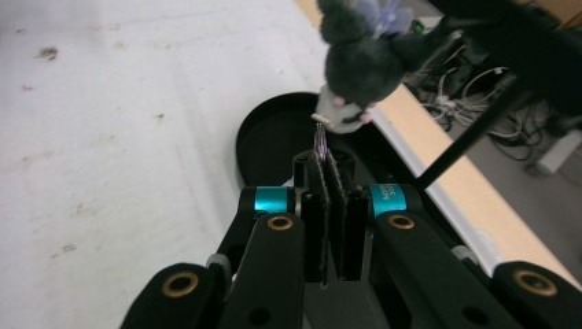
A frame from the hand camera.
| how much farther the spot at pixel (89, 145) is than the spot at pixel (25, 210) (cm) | 4.0 |
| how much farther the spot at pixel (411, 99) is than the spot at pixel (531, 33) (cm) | 28.3 |
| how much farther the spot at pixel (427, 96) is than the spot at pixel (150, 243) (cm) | 117.2 |
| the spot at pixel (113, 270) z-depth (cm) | 22.8 |
